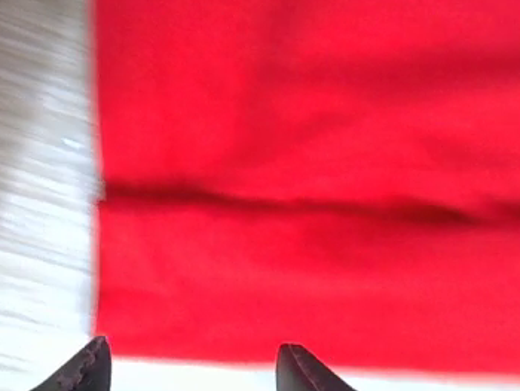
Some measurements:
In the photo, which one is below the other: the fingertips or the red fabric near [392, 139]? The fingertips.
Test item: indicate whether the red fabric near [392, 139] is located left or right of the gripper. Right.
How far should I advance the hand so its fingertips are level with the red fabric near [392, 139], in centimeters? About 10.8 centimeters.
